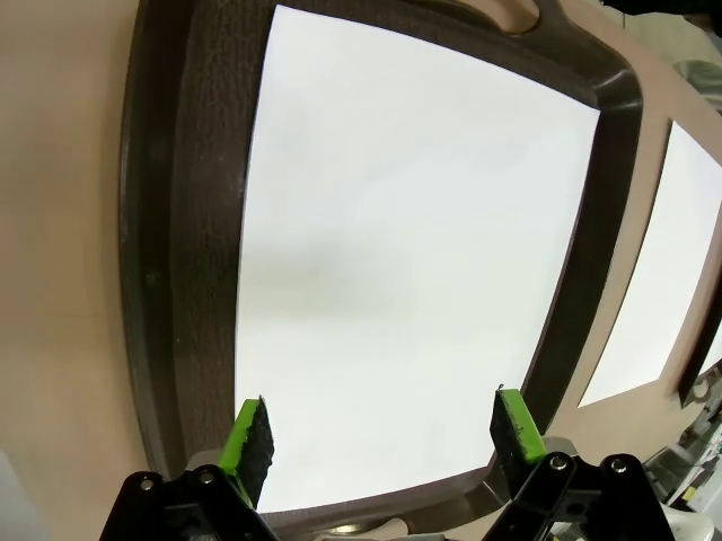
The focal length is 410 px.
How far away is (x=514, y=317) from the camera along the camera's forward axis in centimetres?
25.2

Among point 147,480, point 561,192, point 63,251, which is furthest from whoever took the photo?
point 561,192

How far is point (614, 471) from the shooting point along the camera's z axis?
3.35 inches

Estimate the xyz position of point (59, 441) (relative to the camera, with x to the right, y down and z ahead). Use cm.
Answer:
(-17.2, 8.3, 16.9)

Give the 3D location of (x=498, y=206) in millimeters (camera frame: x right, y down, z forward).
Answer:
(71, -46, 212)

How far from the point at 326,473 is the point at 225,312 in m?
0.130

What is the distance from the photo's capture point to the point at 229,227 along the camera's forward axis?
6.36 inches

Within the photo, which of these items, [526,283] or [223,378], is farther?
[526,283]

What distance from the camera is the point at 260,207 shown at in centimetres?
16.3

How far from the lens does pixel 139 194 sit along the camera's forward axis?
13.5 cm

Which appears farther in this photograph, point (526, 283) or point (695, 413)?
point (695, 413)

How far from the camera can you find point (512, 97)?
189 millimetres

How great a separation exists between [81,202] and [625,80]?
299 mm

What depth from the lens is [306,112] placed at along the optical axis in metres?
0.155

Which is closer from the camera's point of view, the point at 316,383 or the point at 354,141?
the point at 354,141

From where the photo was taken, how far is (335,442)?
23.3cm

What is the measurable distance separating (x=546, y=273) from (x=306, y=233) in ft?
0.529

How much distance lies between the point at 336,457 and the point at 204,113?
20.3 cm

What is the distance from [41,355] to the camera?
15.0cm

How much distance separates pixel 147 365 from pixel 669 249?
440 millimetres

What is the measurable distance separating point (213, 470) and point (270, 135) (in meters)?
0.125

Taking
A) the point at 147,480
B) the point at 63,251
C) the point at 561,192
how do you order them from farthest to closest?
the point at 561,192, the point at 63,251, the point at 147,480

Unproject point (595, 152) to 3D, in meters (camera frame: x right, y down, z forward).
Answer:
(0.147, -0.090, 0.226)
